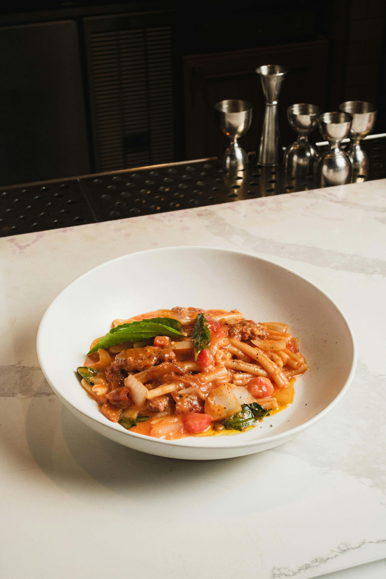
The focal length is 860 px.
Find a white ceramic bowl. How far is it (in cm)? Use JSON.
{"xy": [199, 291], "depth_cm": 79.0}
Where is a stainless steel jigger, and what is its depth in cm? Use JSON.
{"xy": [271, 114], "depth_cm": 106.3}
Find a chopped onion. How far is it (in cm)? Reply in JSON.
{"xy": [221, 403], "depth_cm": 64.0}
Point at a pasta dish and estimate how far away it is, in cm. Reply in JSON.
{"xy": [191, 373], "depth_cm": 67.8}
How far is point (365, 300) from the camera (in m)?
0.794
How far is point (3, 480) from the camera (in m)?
0.629
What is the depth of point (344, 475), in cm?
62.5
